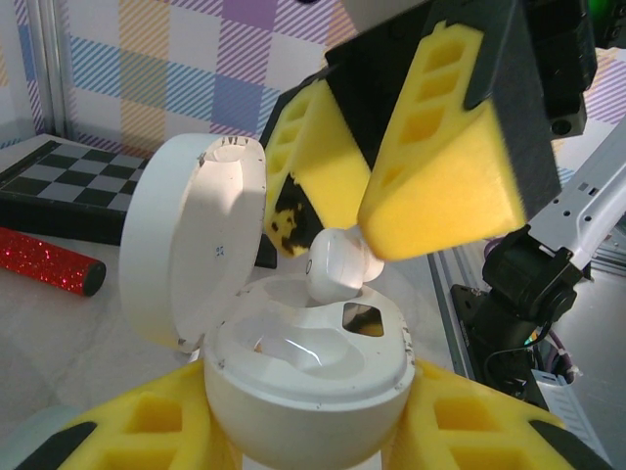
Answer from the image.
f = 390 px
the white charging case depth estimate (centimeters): 6.9
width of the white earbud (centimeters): 1.8
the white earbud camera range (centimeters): 8.7
